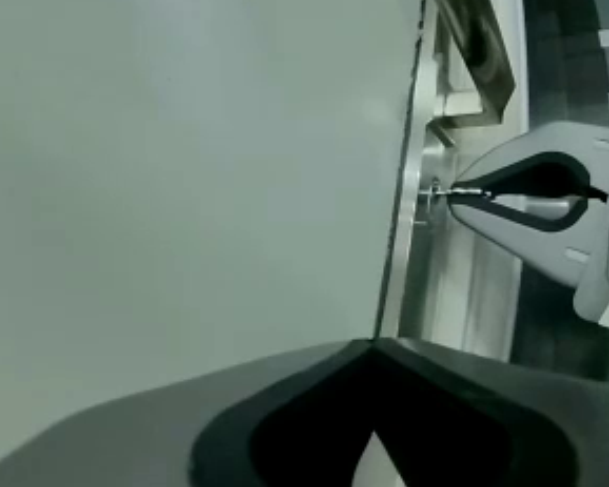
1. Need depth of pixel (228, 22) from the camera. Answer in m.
0.100 m
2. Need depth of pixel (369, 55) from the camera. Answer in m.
0.164 m
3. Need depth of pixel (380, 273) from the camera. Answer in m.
0.200 m
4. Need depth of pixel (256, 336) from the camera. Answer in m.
0.132 m
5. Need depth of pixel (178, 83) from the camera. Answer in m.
0.093 m
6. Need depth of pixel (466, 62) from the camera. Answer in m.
0.140 m
